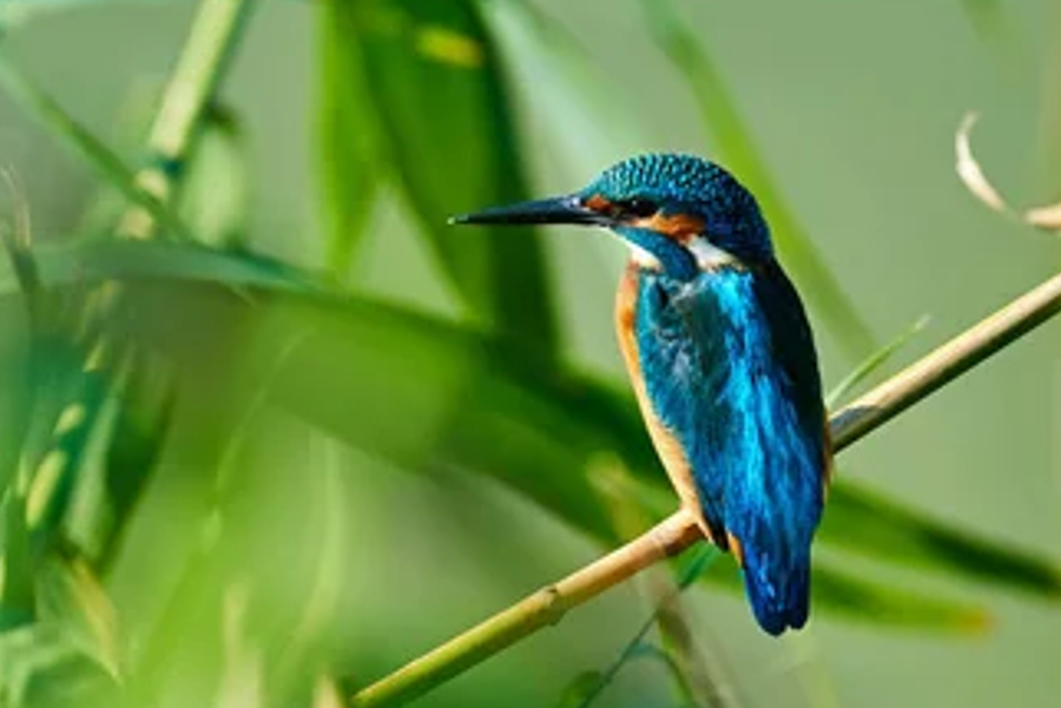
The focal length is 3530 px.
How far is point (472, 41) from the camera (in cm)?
104.0
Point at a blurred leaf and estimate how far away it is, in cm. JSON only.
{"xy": [509, 419], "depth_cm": 93.5}
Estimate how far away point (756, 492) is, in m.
0.800
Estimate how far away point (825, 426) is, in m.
0.808
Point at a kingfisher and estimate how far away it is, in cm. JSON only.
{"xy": [713, 363], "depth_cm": 84.8}
